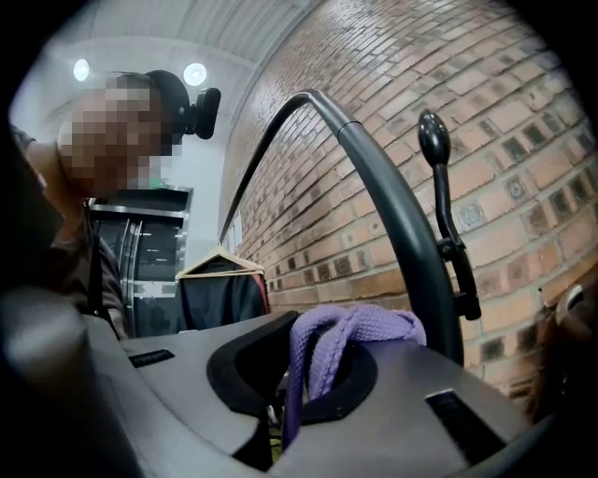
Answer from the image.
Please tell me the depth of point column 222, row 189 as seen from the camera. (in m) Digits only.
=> 2.374
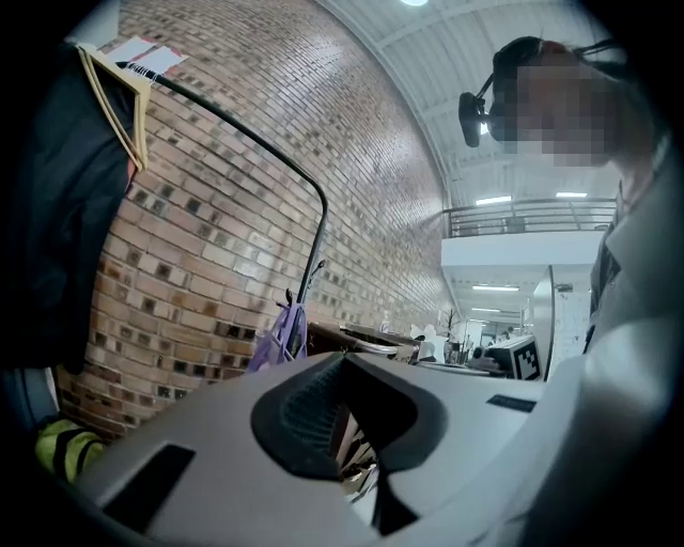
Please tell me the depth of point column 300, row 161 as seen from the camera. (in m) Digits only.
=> 0.735
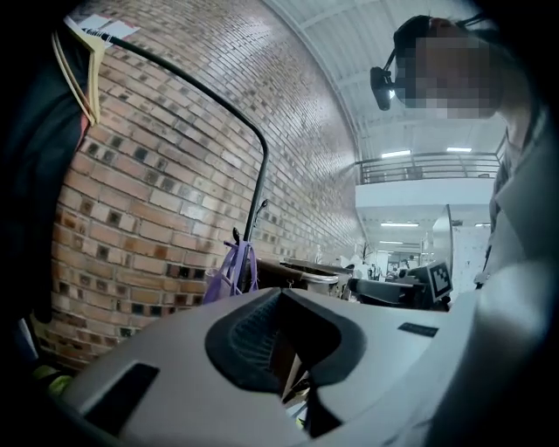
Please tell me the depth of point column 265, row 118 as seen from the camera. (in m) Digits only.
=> 0.778
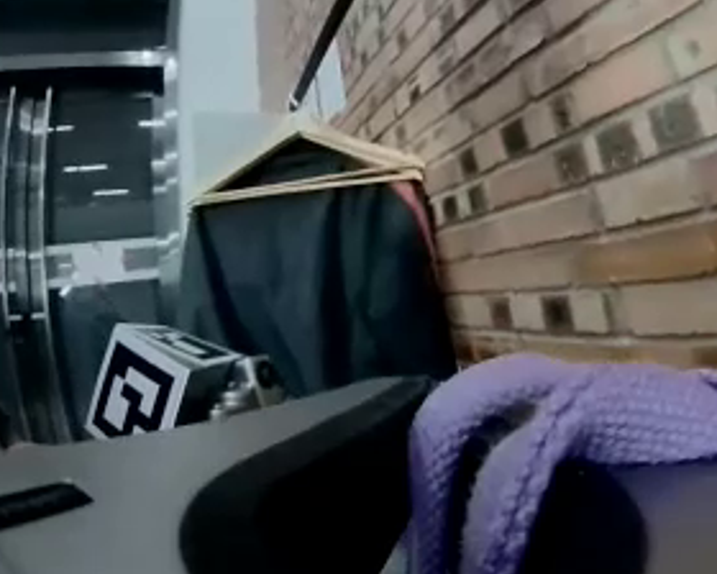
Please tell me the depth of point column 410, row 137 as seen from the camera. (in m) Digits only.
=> 0.727
